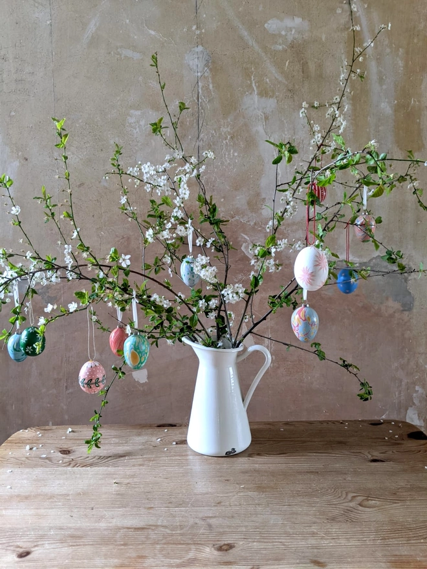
the hanging string at pixel (308, 218) camera distance:
116 cm
the turquoise marbled egg at pixel (136, 350) distance from lens:
114 cm
depth of the white ceramic jug at pixel (221, 401):
120 cm
range delta the spot at (386, 129) minus the jug handle at pixel (259, 372):
39 cm
